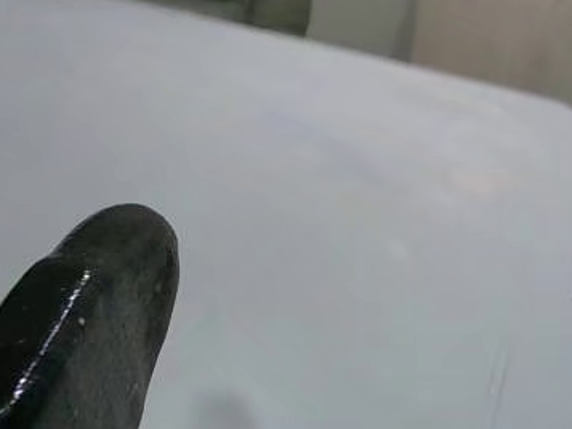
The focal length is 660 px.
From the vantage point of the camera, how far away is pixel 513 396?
263 mm

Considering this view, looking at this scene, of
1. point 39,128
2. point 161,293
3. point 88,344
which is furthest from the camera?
point 39,128

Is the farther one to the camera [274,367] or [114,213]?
[274,367]

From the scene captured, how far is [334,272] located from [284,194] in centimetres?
8.2

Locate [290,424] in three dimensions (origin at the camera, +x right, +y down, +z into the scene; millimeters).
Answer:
(2, 69, 218)

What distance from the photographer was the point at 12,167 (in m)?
0.327

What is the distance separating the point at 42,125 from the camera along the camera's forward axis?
38.3 centimetres

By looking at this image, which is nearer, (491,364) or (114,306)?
(114,306)

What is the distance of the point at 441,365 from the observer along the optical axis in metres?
0.270

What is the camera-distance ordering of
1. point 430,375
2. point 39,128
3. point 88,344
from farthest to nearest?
point 39,128 > point 430,375 > point 88,344

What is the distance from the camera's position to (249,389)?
0.748 ft

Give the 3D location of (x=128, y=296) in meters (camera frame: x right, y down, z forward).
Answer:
(-0.019, 0.010, 0.083)

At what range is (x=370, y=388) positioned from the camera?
0.246m

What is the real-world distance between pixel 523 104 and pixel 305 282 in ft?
2.151

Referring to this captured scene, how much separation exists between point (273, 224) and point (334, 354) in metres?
0.103

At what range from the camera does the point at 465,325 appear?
0.305m

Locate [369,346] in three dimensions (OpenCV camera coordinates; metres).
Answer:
(0.035, 0.054, 0.269)

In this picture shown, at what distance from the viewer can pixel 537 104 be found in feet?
2.874

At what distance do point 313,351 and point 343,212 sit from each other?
14.2 centimetres

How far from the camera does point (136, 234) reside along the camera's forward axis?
9.3cm

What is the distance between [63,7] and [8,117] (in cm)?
32.9

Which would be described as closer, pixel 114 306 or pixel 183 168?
pixel 114 306
